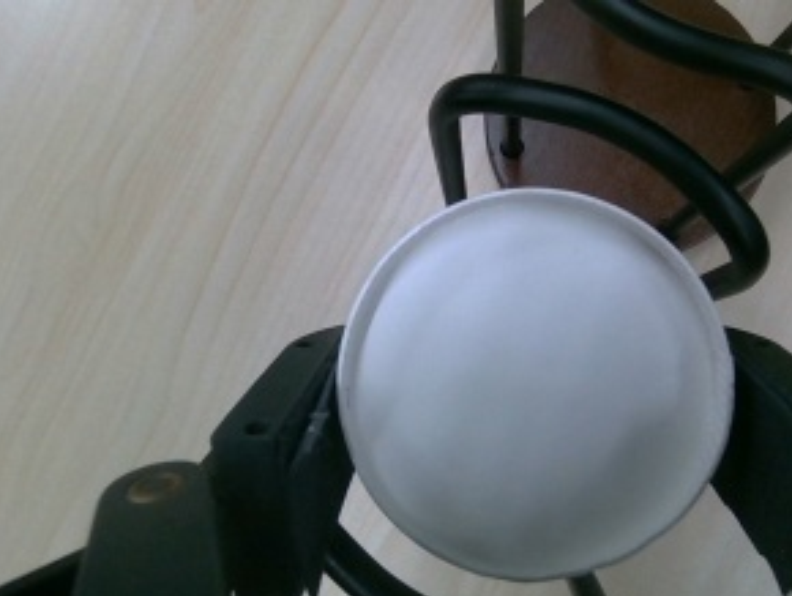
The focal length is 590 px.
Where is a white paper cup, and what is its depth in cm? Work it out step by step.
Location: (536, 381)
Edge pixels: (340, 384), (730, 384)
Apparent span = 730 − 340 = 390 px
Physical span ≈ 5.4 cm
Depth = focal length × physical span / apparent span = 590 × 5.4 / 390 = 8.2 cm
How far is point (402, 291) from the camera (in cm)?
8.3
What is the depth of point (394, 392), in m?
0.082
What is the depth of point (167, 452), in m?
0.224
